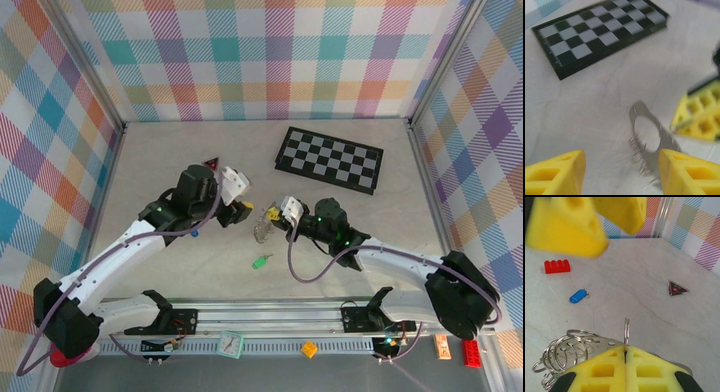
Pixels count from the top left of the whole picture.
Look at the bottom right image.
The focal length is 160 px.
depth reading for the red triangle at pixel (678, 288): 18.0 inches
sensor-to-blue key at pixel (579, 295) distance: 14.5 inches
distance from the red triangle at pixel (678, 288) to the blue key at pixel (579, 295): 10.8 inches
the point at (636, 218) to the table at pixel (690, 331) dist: 12.0 inches
